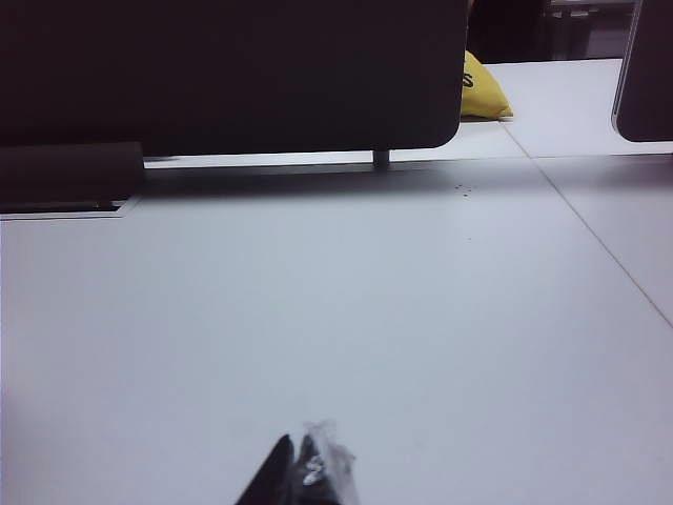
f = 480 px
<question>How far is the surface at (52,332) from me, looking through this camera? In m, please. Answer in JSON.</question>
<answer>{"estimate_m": 0.371}</answer>
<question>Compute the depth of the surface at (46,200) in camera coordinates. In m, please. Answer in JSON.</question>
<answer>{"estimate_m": 0.604}</answer>
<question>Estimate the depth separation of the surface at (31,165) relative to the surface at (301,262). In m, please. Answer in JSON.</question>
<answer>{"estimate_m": 0.191}</answer>
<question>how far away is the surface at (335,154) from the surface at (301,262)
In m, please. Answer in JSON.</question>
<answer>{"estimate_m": 0.308}</answer>
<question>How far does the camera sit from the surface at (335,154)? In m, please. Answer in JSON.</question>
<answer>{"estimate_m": 0.708}</answer>
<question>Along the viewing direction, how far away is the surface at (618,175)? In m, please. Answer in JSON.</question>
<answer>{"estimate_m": 0.583}</answer>
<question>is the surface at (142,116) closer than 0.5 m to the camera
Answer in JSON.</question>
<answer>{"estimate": false}</answer>
